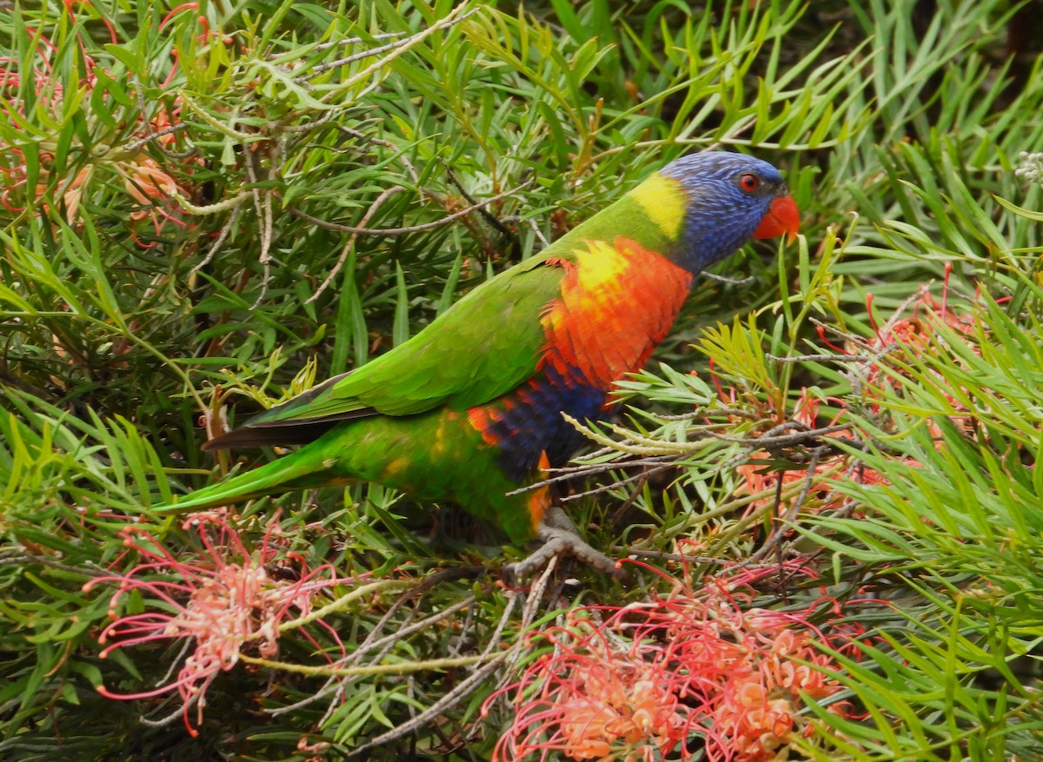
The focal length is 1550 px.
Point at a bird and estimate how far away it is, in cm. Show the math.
Location: (516, 360)
Edge pixels: (162, 511), (782, 182)
Size in pixels = √((782 - 162)² + (511 - 182)²) = 702 px
Physical size ≈ 28.6 cm
Distance = focal length · physical size / size in pixels = 1550 · 28.6 / 702 = 63.1 cm
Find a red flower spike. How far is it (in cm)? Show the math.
Location: (209, 604)
Edge pixels: (98, 637), (353, 580)
Size in pixels = √((353 - 98)² + (637 - 580)²) = 261 px
Physical size ≈ 8.3 cm
Distance = focal length · physical size / size in pixels = 1550 · 8.3 / 261 = 49.3 cm
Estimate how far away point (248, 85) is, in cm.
53.1
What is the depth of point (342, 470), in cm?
60.2
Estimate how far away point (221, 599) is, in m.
0.488
